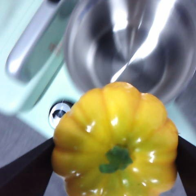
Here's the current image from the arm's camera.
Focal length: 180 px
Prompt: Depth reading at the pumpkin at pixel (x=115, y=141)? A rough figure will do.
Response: Looks like 0.09m.

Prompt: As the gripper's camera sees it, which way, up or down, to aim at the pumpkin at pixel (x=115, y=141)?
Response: Move up in the image.

